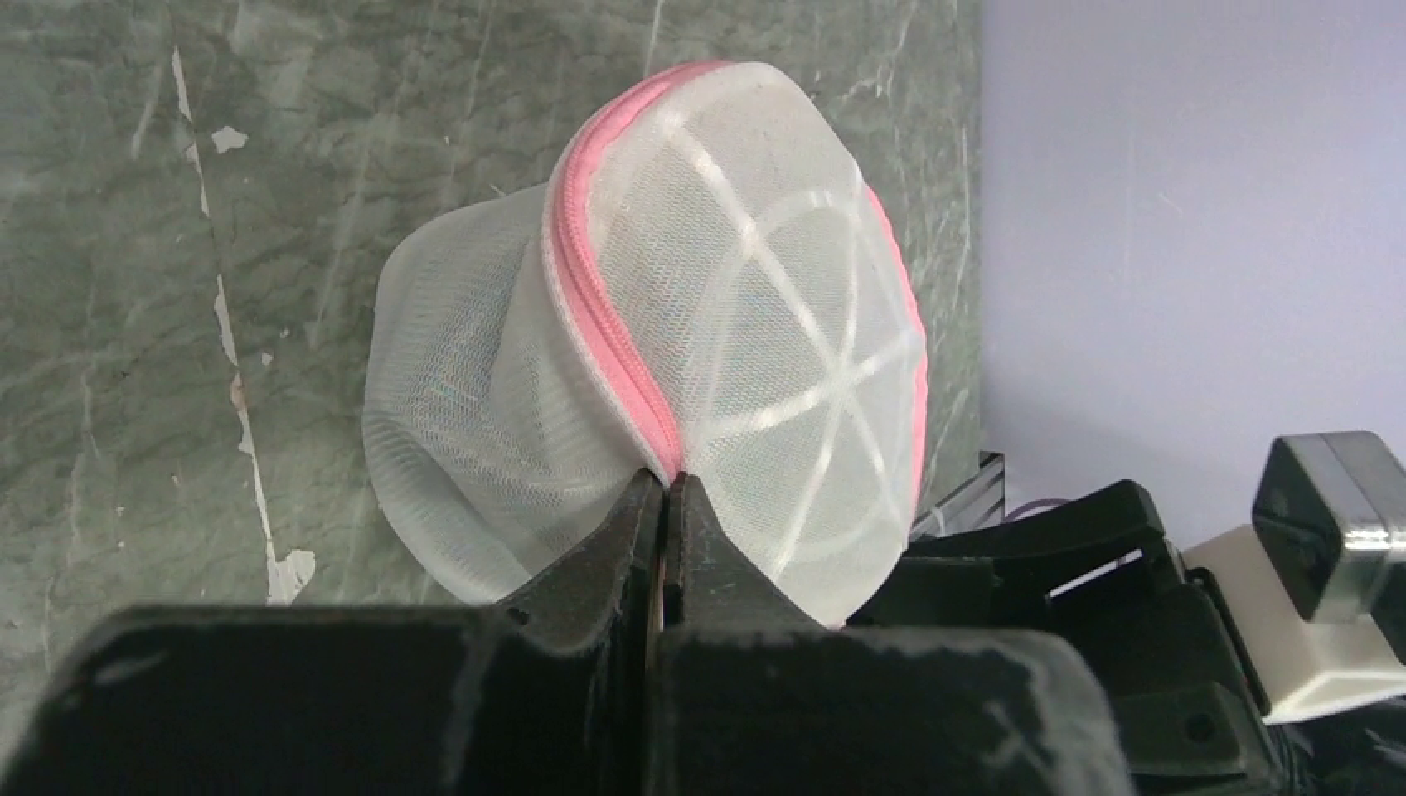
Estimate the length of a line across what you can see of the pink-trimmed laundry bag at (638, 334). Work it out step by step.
True size ≈ 16.3 cm
Edges: (376, 319), (924, 351)
Apparent size = √((924 - 376)² + (351 - 319)²) = 549 px
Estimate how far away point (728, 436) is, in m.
0.152
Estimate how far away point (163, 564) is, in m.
0.190
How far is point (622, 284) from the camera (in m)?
0.137
